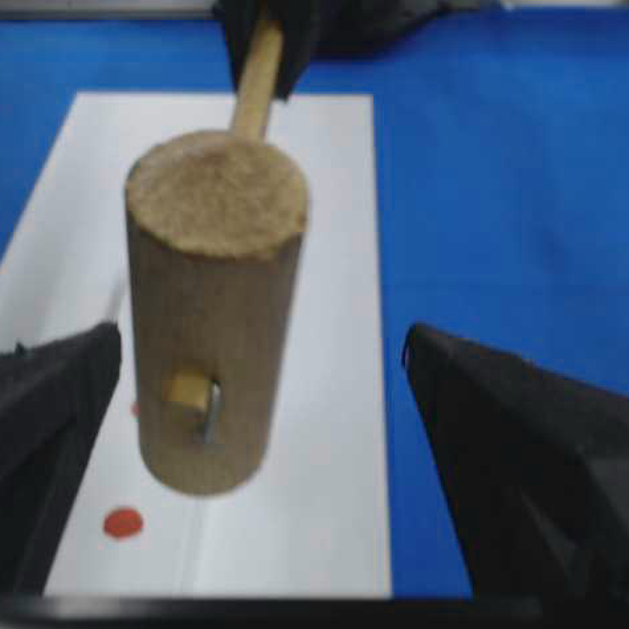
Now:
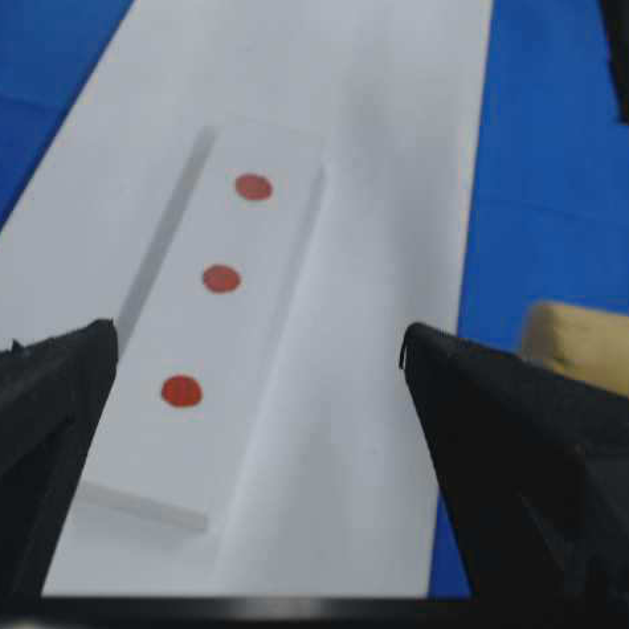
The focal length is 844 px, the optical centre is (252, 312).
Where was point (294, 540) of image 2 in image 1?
out of view
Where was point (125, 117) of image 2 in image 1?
[45, 274]
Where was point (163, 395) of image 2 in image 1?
[105, 527]
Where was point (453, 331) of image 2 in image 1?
[381, 414]
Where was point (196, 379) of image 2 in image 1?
[135, 506]
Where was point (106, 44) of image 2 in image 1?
[21, 212]
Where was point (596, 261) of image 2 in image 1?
[507, 323]
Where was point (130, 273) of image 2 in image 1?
hidden
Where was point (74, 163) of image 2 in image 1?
[1, 325]
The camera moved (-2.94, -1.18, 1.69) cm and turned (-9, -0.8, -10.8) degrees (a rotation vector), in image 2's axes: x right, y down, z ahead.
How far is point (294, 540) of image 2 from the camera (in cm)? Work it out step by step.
Match in image 1: out of view, so can't triangulate
Depth ≈ 31.9 cm
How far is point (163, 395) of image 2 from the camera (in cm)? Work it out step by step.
Match in image 1: (105, 527)
Lens distortion: small
With the camera's turn undone = (105, 527) rotated by (9, 0.8, 10.8) degrees = (96, 361)
Parallax in x = 96 - 163 = -67 px
Pixels from centre = 96 - 252 = -156 px
Depth = (focal length · move right - pixels from centre · move ahead) / parallax = (844 · (-2.94) - (-156) · 1.69) / (-67) = (-2481.36 - (-263.64)) / (-67) = -2217.72 / (-67) = 33.1 cm
